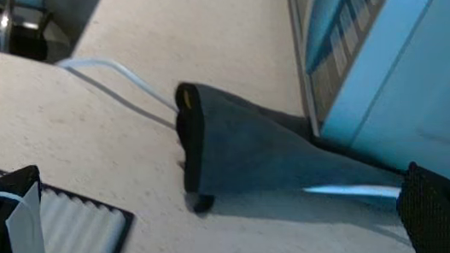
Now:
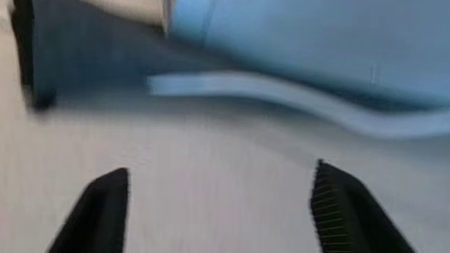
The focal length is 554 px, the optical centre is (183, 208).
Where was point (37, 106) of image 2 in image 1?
[198, 207]
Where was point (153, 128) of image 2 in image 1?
[304, 233]
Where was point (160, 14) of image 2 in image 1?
[298, 112]
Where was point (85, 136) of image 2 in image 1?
[243, 238]
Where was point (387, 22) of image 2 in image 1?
out of view
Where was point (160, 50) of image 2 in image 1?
[315, 158]
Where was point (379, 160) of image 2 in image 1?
out of view
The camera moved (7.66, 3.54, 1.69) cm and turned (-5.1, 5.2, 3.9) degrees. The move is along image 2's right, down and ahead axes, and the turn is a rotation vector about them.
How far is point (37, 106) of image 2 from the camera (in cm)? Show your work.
Same point in image 1: (198, 207)
Lens distortion: small
Corrected for the turn = (198, 207) rotated by (5.1, -5.2, -3.9) degrees = (146, 158)
Disparity in x = 146 - 37 = 109 px
Pixels from centre = 146 - 183 = -37 px
Depth = (focal length * move right - pixels from centre * move ahead) / disparity = (554 * 7.66 - (-37) * 1.69) / 109 = (4243.64 - (-62.53)) / 109 = 4306.17 / 109 = 39.5 cm
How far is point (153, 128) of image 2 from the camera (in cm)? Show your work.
Same point in image 1: (304, 233)
Lens distortion: small
Corrected for the turn = (304, 233) rotated by (5.1, -5.2, -3.9) degrees = (252, 177)
Disparity in x = 252 - 153 = 99 px
Pixels from centre = 252 - 183 = 69 px
Depth = (focal length * move right - pixels from centre * move ahead) / disparity = (554 * 7.66 - 69 * 1.69) / 99 = (4243.64 - 116.61) / 99 = 4127.03 / 99 = 41.7 cm
